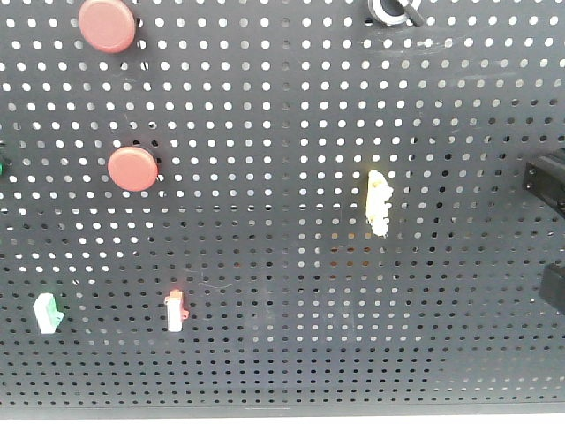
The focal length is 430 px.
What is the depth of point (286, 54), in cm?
34.1
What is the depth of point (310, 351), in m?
0.477
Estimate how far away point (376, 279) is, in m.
0.435
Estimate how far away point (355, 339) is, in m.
0.470
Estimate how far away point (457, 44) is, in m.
0.342
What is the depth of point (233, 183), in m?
0.388
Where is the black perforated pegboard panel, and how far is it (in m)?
(267, 124), 0.365 m
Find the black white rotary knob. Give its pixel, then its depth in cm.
(384, 17), 31.9 cm
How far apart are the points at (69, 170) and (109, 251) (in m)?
0.085
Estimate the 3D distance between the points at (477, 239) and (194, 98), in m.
0.294
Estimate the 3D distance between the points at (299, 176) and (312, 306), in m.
0.146
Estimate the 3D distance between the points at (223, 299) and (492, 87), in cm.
31.5
